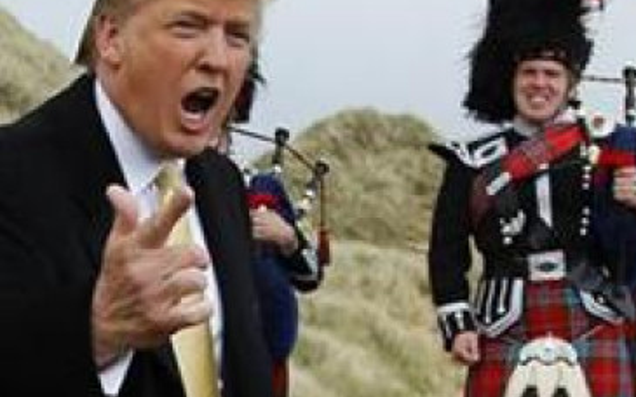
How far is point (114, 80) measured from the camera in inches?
85.6

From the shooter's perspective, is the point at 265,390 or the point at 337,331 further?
the point at 337,331

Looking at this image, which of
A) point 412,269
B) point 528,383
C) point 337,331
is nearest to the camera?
point 528,383

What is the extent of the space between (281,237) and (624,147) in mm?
1300

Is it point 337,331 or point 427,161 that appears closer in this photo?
point 337,331

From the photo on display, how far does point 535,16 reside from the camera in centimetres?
482

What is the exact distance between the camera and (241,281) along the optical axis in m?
2.34

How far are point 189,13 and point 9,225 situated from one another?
0.33 m

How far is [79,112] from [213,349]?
0.34 m

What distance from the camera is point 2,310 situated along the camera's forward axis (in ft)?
6.36

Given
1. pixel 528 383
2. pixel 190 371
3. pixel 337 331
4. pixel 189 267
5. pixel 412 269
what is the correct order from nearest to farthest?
pixel 189 267
pixel 190 371
pixel 528 383
pixel 337 331
pixel 412 269

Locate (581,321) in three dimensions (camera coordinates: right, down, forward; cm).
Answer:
(69, 32, 457)

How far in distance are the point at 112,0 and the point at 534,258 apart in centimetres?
260

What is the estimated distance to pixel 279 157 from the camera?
6388 mm

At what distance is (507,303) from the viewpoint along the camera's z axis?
4585mm

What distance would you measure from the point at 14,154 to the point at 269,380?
0.47 m

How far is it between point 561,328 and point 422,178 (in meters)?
27.2

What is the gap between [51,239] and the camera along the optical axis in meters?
2.06

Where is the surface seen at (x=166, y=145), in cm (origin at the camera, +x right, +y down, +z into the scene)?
(-19, -6, 214)

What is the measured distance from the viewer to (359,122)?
32281mm

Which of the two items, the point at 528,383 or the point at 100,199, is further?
the point at 528,383

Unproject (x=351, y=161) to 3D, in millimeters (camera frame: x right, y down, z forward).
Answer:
(597, -673, 31435)

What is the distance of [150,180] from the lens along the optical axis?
2.21 meters
